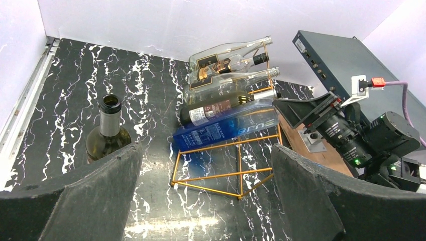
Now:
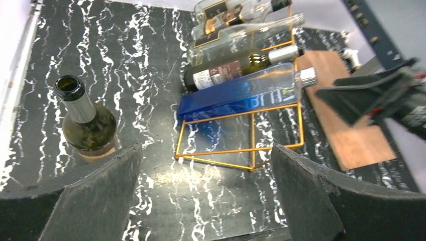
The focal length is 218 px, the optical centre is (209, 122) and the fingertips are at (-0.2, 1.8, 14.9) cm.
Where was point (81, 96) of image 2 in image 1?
[117, 111]
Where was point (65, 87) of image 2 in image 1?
[109, 102]
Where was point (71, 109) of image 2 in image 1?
[104, 122]
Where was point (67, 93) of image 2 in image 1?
[108, 107]
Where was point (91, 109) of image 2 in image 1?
[118, 125]
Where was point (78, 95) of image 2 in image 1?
[115, 110]
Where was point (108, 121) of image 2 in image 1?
[125, 139]
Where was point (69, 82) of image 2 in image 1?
[110, 100]
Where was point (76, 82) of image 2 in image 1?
[116, 100]
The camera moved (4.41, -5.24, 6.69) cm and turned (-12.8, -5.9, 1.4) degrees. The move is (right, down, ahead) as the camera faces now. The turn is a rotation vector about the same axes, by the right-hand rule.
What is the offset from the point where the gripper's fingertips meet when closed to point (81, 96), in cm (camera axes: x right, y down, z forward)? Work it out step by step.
Match in image 1: (117, 111)
Lens distortion: small
Without the rotation = (117, 111) rotated by (12.8, 5.9, -1.4) degrees = (139, 64)
Shift in x = 139 - 81 = 58 px
Pixels from centre = 139 - 209 = -70 px
Depth = (focal length * move right - pixels from centre * move ahead) / shift = (218 * 4.41 - (-70) * 6.69) / 58 = (961.38 - (-468.3)) / 58 = 1429.68 / 58 = 24.6 cm
Right of the camera ≈ -14.6 cm
Down from the camera ≈ -3.0 cm
From the fingertips = (right, down, depth) - fingertips = (-14.6, -3.0, 24.6) - (-0.2, 1.8, 14.9) = (-14.4, -4.8, 9.7) cm
Between the fingers? no
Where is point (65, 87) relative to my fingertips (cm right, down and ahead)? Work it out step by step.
Match in image 1: (109, 102)
Lens distortion: small
Without the rotation = (109, 102) rotated by (12.8, 5.9, -1.4) degrees = (130, 55)
Shift in x = 130 - 65 = 65 px
Pixels from centre = 130 - 209 = -79 px
Depth = (focal length * move right - pixels from centre * move ahead) / shift = (218 * 4.41 - (-79) * 6.69) / 65 = (961.38 - (-528.51)) / 65 = 1489.89 / 65 = 22.9 cm
Right of the camera ≈ -15.3 cm
Down from the camera ≈ -3.8 cm
From the fingertips = (right, down, depth) - fingertips = (-15.3, -3.8, 22.9) - (-0.2, 1.8, 14.9) = (-15.1, -5.6, 8.0) cm
Between the fingers? no
